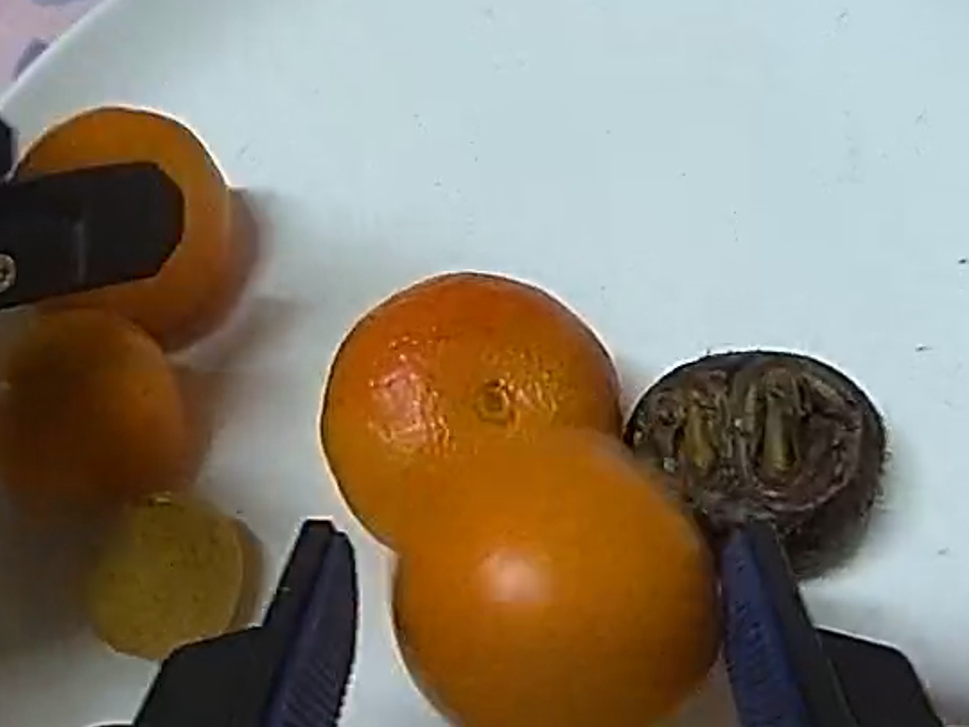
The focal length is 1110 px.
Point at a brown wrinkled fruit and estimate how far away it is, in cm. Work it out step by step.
Location: (763, 438)
Opposite edges: (633, 407), (880, 482)
Span in the image = sqrt((880 - 633)^2 + (482 - 407)^2) = 258 px
Actual span ≈ 3.7 cm
Depth = focal length * actual span / span in the image = 1110 * 3.7 / 258 = 15.9 cm
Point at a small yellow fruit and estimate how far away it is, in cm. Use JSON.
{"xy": [169, 575], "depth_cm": 15.9}
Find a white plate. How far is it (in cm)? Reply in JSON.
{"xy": [715, 54], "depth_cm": 22.8}
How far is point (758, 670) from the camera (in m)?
0.100
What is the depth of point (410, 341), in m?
0.152
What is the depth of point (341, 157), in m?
0.236
